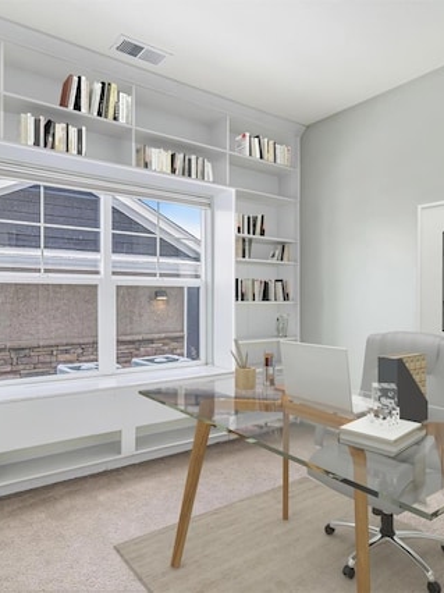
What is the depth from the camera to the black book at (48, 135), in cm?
289.5
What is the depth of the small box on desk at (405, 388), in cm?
167.2
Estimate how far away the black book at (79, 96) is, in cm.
297.7
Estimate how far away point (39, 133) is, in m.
2.85
